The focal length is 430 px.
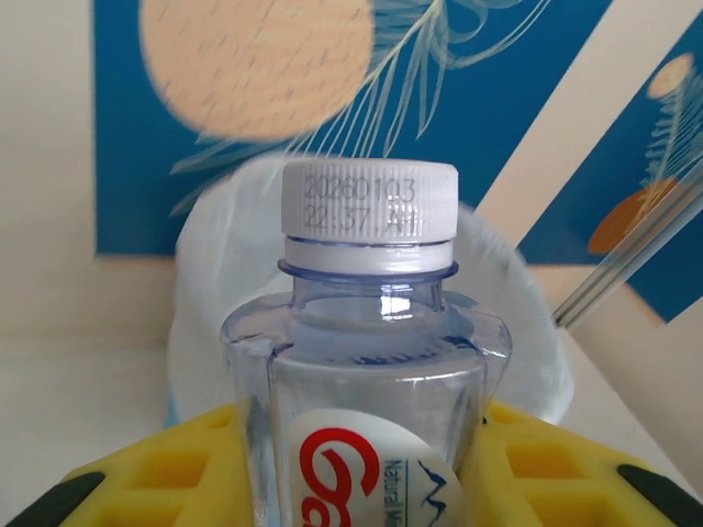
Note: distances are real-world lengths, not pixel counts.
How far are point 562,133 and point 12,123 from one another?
0.525 m

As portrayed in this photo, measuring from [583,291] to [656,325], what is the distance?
0.422ft

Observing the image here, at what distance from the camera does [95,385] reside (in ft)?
1.454

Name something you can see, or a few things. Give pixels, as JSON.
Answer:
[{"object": "clear plastic bottle", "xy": [374, 362]}]

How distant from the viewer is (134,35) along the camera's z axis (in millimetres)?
287

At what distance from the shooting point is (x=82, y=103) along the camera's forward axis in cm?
30.5

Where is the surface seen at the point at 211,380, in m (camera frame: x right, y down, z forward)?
(-0.079, 0.066, 0.242)

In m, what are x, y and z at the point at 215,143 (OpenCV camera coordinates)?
(-0.115, -0.101, 0.362)

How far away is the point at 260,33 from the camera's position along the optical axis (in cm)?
31.3

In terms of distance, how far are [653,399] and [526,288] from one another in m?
0.581

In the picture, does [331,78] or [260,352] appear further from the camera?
[331,78]

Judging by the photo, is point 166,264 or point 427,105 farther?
point 166,264

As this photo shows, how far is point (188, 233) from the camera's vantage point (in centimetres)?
25.2

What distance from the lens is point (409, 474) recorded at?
2.64 inches

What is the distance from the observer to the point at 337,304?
78 mm

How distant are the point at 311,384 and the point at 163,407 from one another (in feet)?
1.484

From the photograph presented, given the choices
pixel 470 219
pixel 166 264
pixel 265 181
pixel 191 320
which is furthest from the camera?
pixel 166 264

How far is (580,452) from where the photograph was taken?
6.7cm
